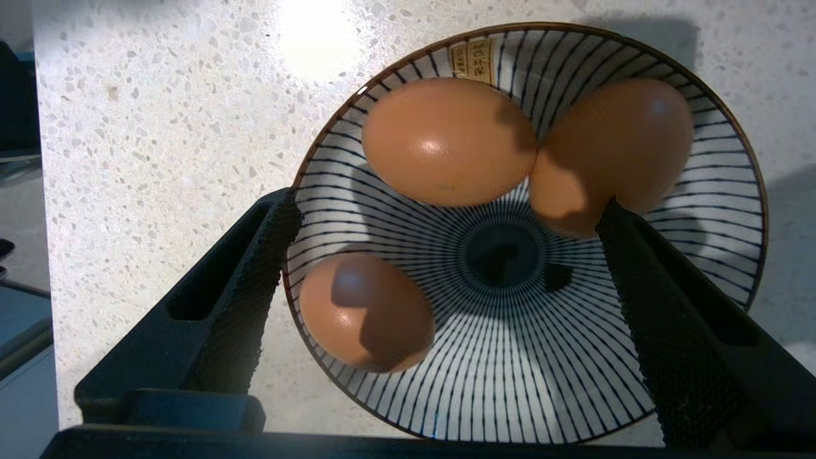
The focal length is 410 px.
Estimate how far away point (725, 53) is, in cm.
15.5
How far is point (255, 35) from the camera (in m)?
0.162
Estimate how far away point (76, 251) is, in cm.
20.3
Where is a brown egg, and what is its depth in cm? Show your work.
Position in the image: (364, 303)
Edges: (305, 278), (429, 348)
Size in the image = sqrt((429 - 305)^2 + (348 - 278)^2) = 142 px
True size ≈ 5.7 cm
Distance from the camera = focal length * true size / size in the image = 410 * 5.7 / 142 = 16.5 cm
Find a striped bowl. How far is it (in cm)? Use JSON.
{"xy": [525, 378], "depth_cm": 19.9}
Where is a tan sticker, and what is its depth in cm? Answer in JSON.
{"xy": [472, 55], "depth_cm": 14.0}
